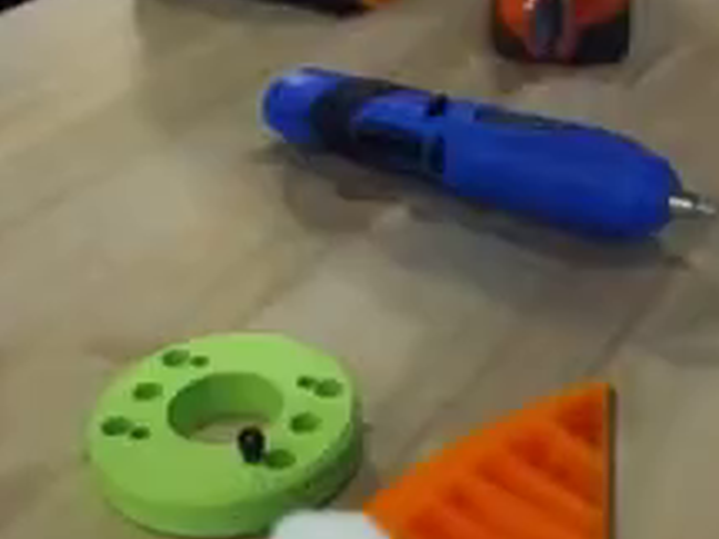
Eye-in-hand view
Query: Which of the spot at (550,138) and the spot at (238,337) is the camera farther from?
Result: spot at (550,138)
Query: Seen from the camera, which is farther off, the spot at (267,141) or the spot at (134,304)?
Result: spot at (267,141)
Query: Give me the direct distance from the spot at (238,337) to the spot at (134,304). Answer in millimeters. Just the number.
Result: 77
Query: Which is the closer of the two, the spot at (98,71) or the spot at (404,460)?
Result: spot at (404,460)
